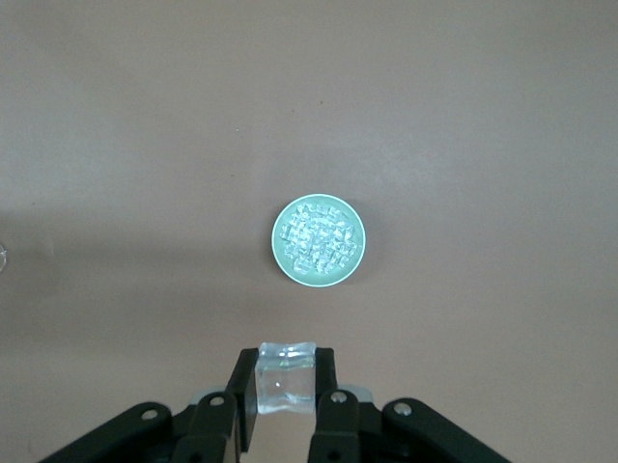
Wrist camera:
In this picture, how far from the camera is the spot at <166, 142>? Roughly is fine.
0.58m
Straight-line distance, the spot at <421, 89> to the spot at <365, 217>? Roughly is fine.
0.21m
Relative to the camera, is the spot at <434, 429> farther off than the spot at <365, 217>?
no
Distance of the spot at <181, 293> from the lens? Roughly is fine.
0.60m
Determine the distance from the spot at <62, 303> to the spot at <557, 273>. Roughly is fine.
0.80m
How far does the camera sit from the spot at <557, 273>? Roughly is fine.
0.59m
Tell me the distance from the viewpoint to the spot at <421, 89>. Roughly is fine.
0.57m
